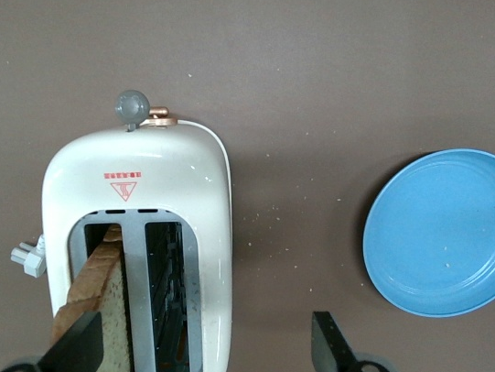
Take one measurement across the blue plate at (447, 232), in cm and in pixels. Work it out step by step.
Actual size ≈ 19.7 cm
Edges: (441, 151), (441, 317)
Size in the image = 317 − 151 = 166 px
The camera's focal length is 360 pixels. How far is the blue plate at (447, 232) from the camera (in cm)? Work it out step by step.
Depth = focal length × actual size ÷ size in the image = 360 × 19.7 ÷ 166 = 42.7 cm
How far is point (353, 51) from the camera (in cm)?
37.4
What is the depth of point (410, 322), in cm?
44.2
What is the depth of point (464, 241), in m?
0.416
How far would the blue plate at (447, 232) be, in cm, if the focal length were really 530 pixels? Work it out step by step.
Depth = focal length × actual size ÷ size in the image = 530 × 19.7 ÷ 166 = 62.9 cm
